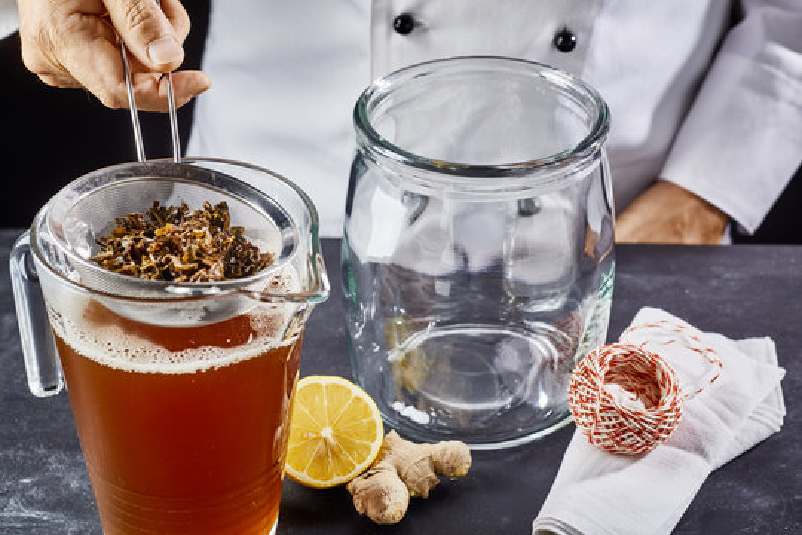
measured depth of the red and white striped twine - 0.936 meters
sensor-to-halved lemon distance - 0.911 meters
the ginger root depth - 0.891 meters
